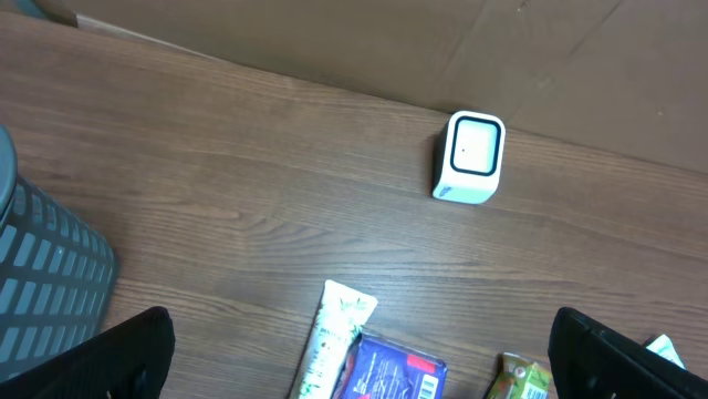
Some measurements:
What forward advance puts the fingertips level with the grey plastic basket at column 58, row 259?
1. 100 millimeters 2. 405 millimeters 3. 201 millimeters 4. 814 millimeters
3. 201 millimeters
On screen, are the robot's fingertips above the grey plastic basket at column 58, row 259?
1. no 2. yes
1. no
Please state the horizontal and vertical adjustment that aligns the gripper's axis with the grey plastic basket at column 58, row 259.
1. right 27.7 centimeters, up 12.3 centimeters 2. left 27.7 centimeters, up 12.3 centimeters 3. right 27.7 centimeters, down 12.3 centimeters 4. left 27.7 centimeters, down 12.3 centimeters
4. left 27.7 centimeters, down 12.3 centimeters
